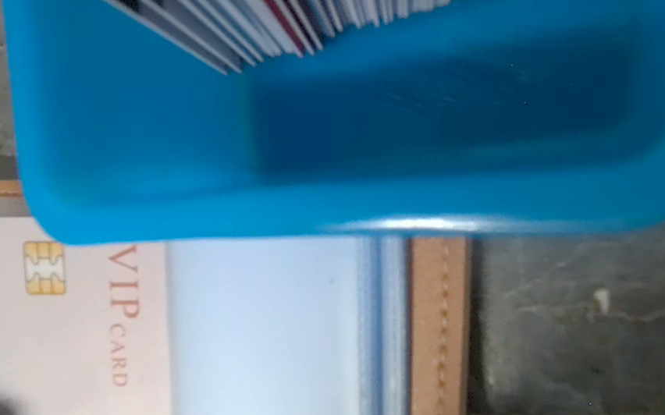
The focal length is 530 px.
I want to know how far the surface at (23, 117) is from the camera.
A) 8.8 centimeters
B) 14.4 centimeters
A
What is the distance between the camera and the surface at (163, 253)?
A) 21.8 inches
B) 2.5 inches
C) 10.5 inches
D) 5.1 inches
D
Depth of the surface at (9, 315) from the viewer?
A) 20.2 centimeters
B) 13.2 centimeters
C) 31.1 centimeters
B
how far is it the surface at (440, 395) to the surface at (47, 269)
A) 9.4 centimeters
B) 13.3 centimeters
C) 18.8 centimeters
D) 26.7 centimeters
A
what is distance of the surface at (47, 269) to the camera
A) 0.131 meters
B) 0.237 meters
A
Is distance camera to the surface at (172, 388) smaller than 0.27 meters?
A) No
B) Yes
B
